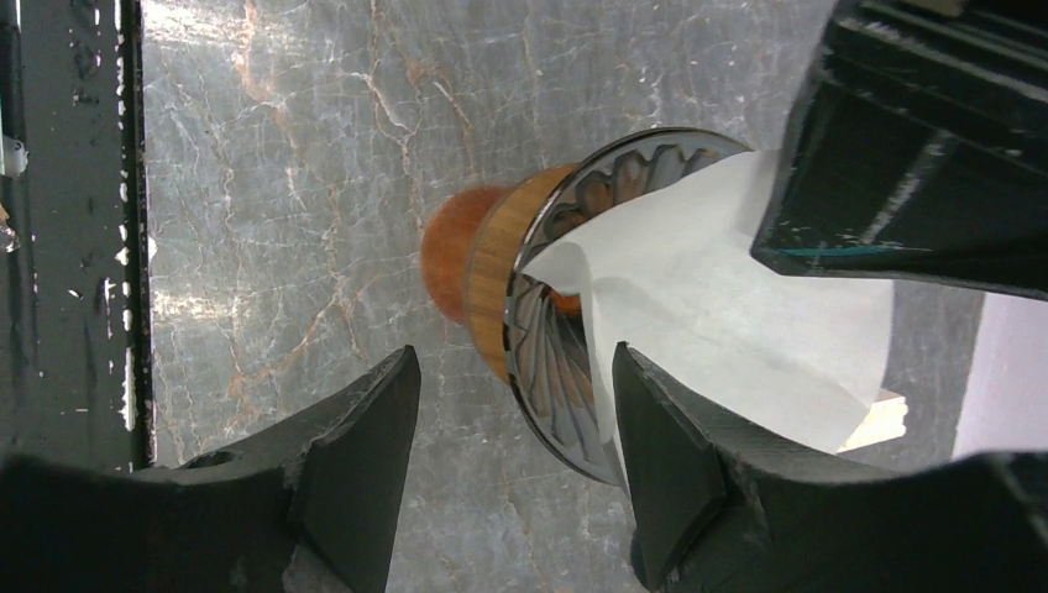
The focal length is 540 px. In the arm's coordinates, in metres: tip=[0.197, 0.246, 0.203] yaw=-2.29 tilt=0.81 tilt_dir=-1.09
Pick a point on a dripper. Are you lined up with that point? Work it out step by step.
Dripper: at (544, 334)
Where the gripper would land if it went straight down: (515, 358)
Offset right in the image ≈ 0.010 m
Offset up in the image ≈ 0.006 m
Image right, in the arm's axes = (cos(yaw), sin(yaw)) = (cos(-2.29), sin(-2.29)) = (-0.659, -0.752)
Image up, in the arm's axes = (-sin(yaw), cos(yaw)) = (0.752, -0.659)
Move = offset right × image right + offset up × image up = 0.010 × (-0.659, -0.752) + 0.006 × (0.752, -0.659) = (-0.002, -0.011) m
Goal = tip + move = (0.197, 0.246) + (-0.002, -0.011) = (0.195, 0.235) m
Length of the move = √((-0.002)² + (-0.011)²) = 0.011 m
Lined up (within 0.02 m)? 0.011 < 0.02, so yes
